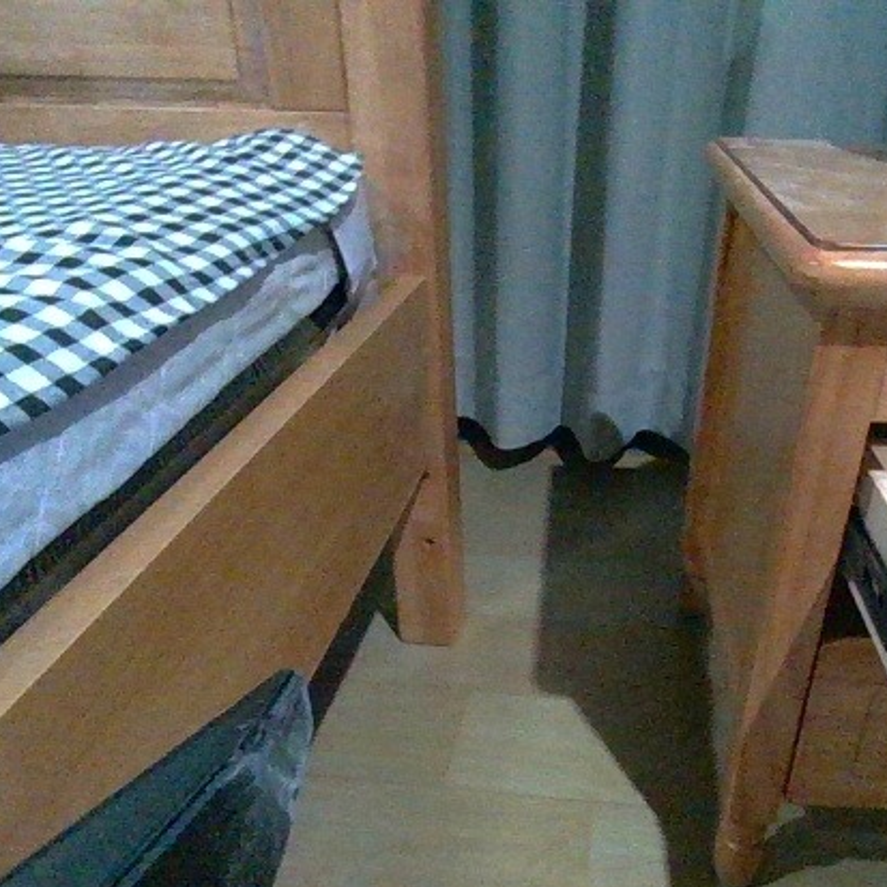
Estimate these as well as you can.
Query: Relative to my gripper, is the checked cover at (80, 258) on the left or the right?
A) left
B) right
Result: A) left
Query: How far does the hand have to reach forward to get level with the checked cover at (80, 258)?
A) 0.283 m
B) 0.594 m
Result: A) 0.283 m
